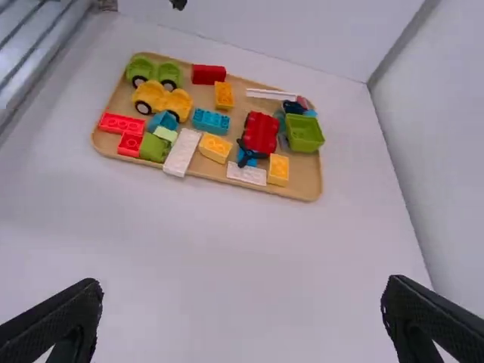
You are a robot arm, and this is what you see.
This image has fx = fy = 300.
Q1. How far is it from the fingertips to the brown tray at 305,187? (Unit: inches) Round it.
A1. 17

Q2. fingertips to the yellow block at 214,147, forward component along the approach axis only? (Unit: inches) Round it.
A2. 15

Q3. What's the sideways correction so the jaws line up with the yellow block at 214,147? (Unit: inches) Round it.
A3. 2 left

